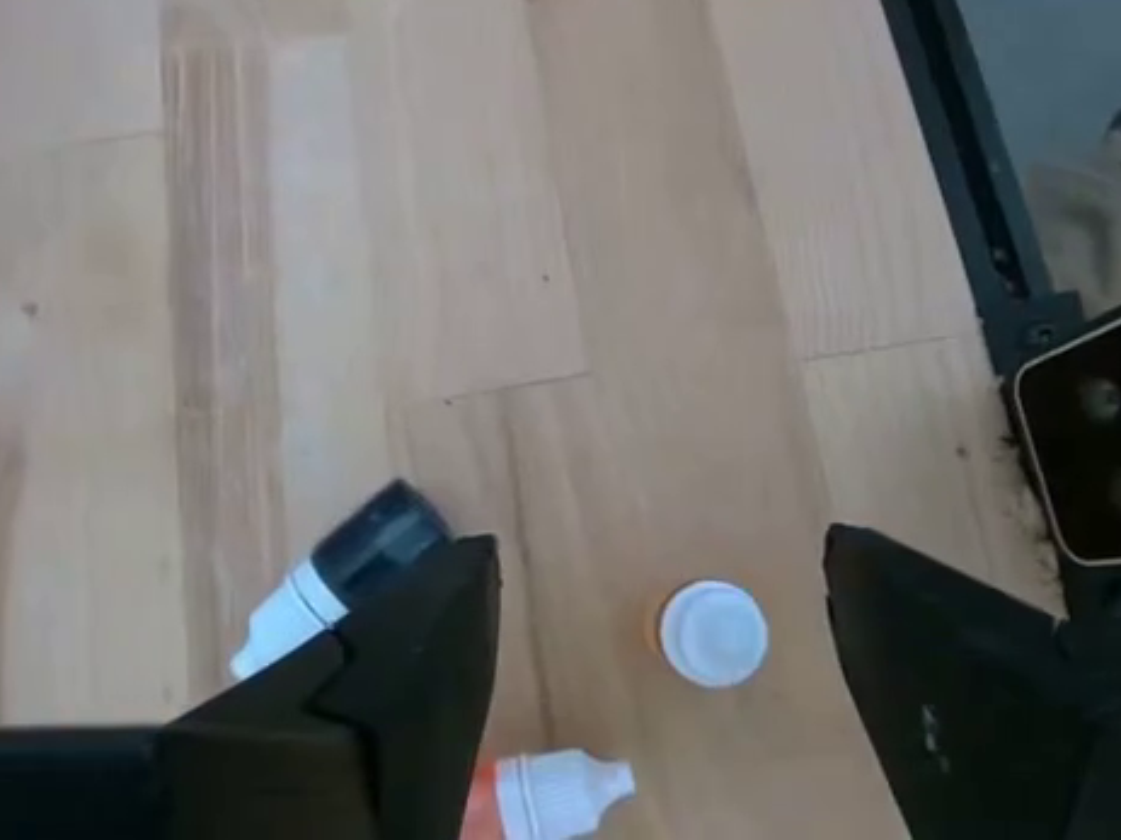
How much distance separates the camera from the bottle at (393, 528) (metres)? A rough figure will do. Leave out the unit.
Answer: 0.15
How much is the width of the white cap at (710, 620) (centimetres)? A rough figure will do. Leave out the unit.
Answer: 2
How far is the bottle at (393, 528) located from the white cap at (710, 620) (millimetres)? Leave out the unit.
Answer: 64
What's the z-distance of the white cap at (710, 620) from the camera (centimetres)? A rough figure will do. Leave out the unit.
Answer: 13
